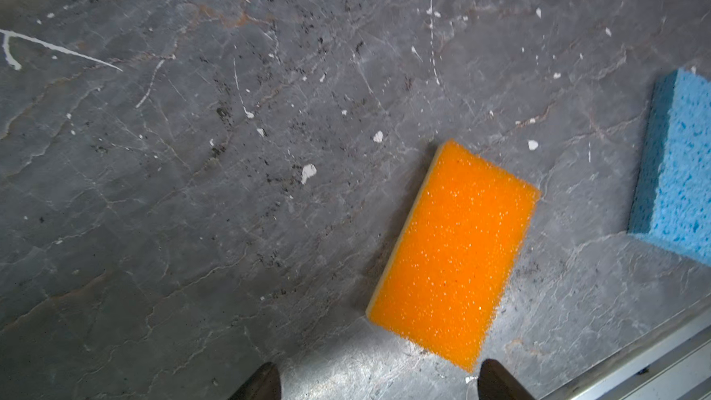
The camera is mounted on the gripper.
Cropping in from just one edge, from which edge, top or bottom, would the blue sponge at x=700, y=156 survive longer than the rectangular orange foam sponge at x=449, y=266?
bottom

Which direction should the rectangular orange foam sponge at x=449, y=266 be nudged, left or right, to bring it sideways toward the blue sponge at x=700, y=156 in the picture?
right

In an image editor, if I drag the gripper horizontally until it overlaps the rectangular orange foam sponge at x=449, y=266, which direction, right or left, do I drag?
right

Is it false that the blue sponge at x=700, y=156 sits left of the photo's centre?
yes

